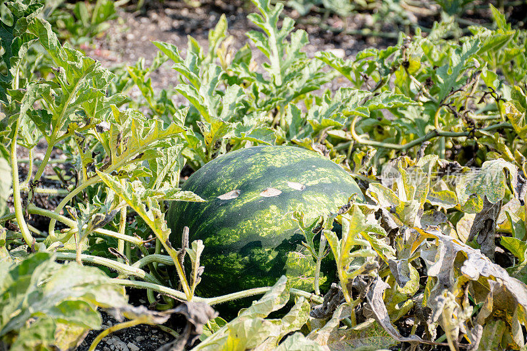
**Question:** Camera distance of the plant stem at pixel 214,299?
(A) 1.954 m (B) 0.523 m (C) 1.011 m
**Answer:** C

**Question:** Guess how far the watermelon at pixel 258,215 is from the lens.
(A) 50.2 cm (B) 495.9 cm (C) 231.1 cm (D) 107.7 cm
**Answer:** D

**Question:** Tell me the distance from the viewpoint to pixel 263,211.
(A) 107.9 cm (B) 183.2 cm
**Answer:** A

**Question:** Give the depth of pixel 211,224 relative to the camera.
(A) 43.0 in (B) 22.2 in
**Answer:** A

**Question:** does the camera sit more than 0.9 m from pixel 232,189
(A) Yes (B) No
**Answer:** A

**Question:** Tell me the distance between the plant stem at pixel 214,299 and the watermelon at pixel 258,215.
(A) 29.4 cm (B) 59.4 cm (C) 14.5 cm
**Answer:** C

